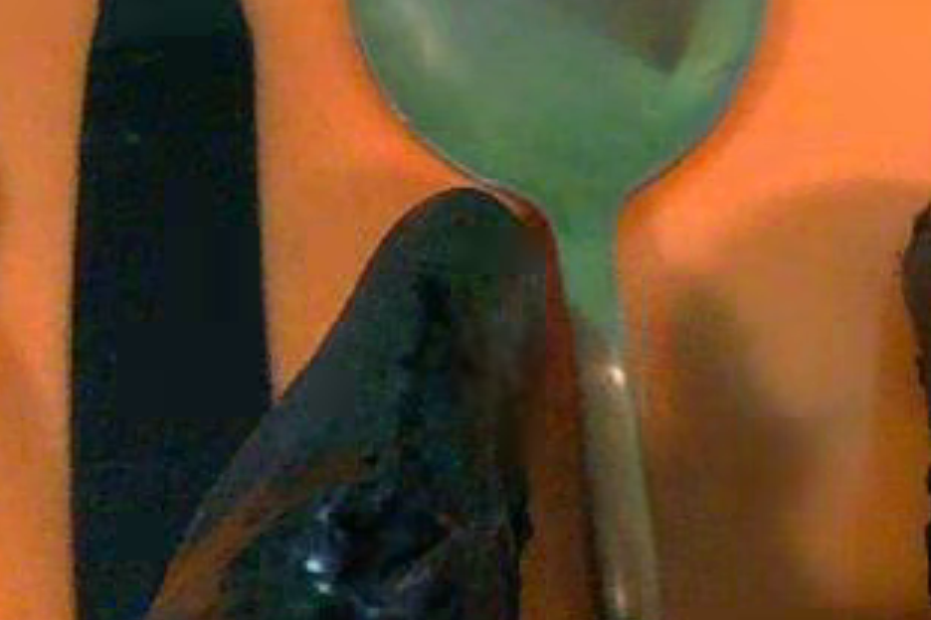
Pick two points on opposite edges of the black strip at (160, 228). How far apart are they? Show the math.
Real size ~ 1.6 cm
Edges: (76, 228), (261, 228)
Size in pixels = 261 - 76 = 185 px
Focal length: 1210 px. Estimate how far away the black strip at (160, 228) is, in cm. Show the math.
Distance from the camera = focal length * real size / size in pixels = 1210 * 1.6 / 185 = 10.5 cm
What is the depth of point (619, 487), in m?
0.097
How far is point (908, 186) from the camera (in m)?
0.112
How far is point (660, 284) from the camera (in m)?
0.107
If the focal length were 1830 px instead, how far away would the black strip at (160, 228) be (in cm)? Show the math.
Distance from the camera = focal length * real size / size in pixels = 1830 * 1.6 / 185 = 15.8 cm
